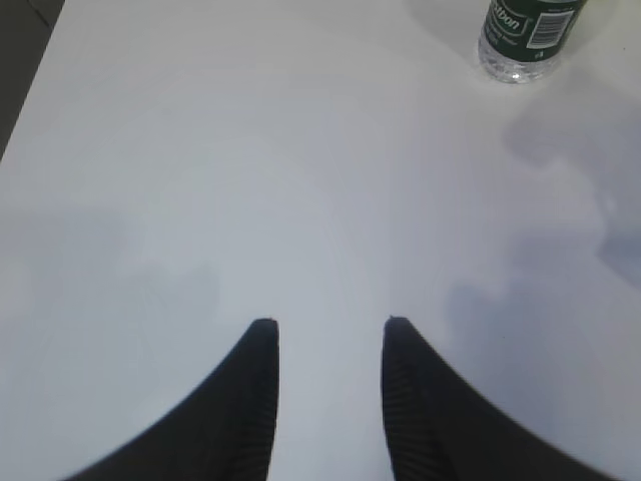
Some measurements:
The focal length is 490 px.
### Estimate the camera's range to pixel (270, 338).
That's 10.5 cm.

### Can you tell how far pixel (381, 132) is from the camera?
It's 36.6 cm away.

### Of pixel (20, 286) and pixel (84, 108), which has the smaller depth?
pixel (20, 286)

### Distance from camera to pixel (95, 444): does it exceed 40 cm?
No

